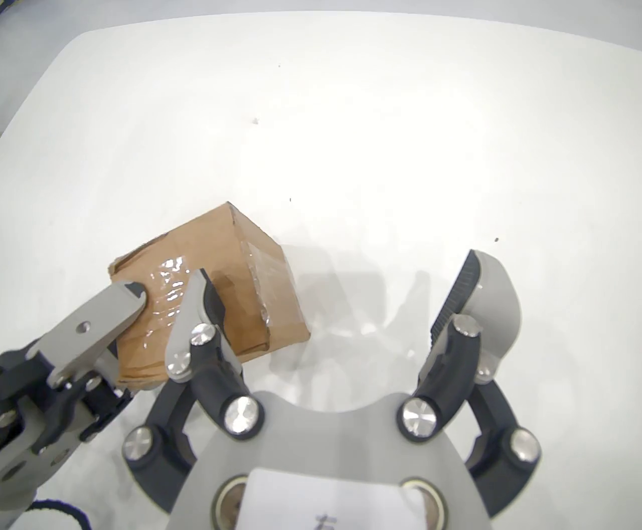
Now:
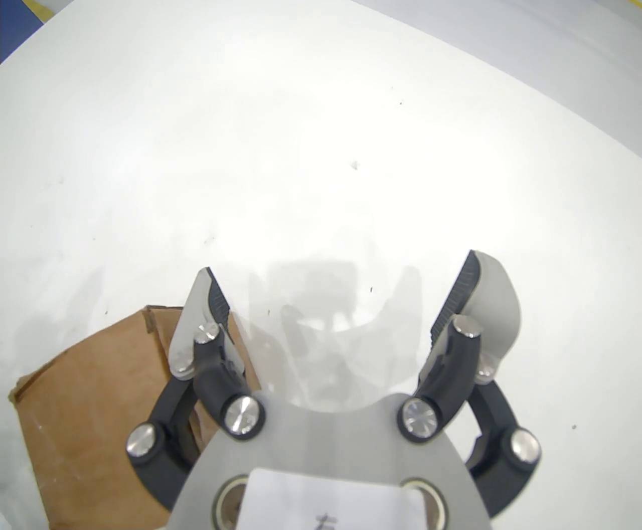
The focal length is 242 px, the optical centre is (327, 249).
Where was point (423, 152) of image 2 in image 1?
[306, 92]
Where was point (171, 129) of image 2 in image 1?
[120, 157]
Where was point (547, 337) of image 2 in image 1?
[447, 183]
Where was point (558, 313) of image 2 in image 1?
[451, 162]
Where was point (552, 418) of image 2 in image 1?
[476, 244]
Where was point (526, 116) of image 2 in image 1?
[382, 33]
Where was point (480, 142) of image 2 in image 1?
[348, 67]
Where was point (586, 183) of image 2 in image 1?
[448, 59]
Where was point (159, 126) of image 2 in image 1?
[111, 159]
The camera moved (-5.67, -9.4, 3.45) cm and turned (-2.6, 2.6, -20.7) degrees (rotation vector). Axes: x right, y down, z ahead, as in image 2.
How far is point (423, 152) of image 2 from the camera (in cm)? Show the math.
Same point in image 1: (306, 92)
Lens distortion: small
With the camera's turn undone = (306, 92) rotated by (2.6, -2.6, 20.7) degrees = (355, 77)
Shift in y = 77 − 152 = -75 px
Pixels from centre = 77 − 249 = -172 px
Depth = (focal length × move down − pixels from centre × move ahead) ÷ shift = (242 × (-9.4) − (-172) × 3.45) ÷ (-75) = (-2274.8 − (-593.4)) ÷ (-75) = -1681.4 ÷ (-75) = 22.4 cm
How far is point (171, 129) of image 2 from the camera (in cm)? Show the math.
Same point in image 1: (120, 157)
Lens distortion: too large to triangulate
Depth by eye ≈ 22.3 cm
